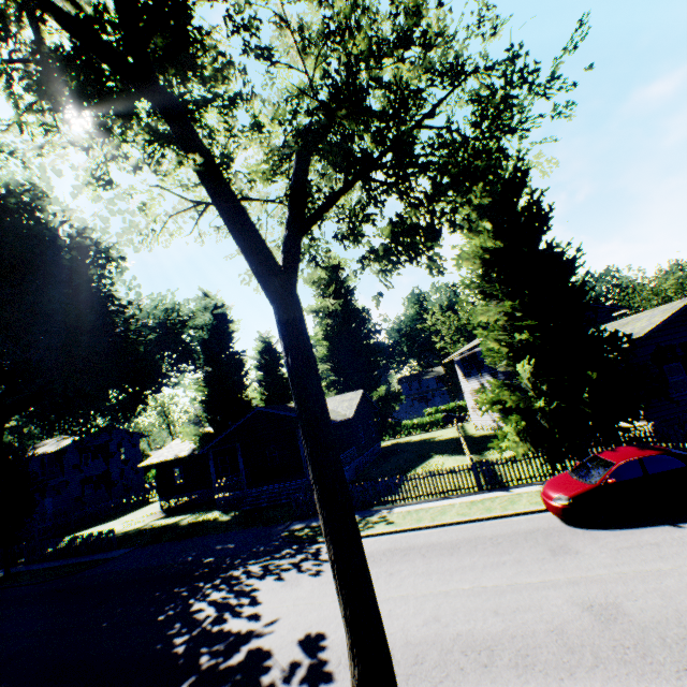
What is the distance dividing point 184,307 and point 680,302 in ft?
113

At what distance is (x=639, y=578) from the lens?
7.39 m

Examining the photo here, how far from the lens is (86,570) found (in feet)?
58.6

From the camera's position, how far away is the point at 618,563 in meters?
8.08

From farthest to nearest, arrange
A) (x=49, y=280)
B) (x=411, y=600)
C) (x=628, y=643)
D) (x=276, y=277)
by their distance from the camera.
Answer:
(x=49, y=280)
(x=411, y=600)
(x=628, y=643)
(x=276, y=277)

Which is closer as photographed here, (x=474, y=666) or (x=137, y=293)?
(x=474, y=666)

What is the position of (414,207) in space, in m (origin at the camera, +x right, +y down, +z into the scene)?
(0.97, -1.85, 4.68)

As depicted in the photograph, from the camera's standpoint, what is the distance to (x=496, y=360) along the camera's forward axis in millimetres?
16844

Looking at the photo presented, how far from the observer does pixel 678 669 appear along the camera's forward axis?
5.17 metres

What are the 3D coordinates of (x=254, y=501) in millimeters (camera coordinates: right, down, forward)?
(-6143, 10983, 23828)

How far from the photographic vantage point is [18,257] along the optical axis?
2186 centimetres

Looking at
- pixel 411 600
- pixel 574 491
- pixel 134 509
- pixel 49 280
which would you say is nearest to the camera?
pixel 411 600

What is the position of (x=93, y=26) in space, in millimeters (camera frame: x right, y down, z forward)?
(-3979, -5057, 5477)

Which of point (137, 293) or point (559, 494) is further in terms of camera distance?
point (137, 293)

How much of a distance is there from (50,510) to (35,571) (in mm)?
20599

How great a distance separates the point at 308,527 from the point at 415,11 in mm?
17534

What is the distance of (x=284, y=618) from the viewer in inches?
355

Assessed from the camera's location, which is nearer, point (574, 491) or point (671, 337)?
point (574, 491)

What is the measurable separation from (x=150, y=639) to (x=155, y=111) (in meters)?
13.4

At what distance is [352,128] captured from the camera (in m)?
4.46

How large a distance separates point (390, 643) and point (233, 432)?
21006mm

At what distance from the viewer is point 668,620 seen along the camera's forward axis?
6.09 meters

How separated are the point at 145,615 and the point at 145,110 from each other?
15.7 metres
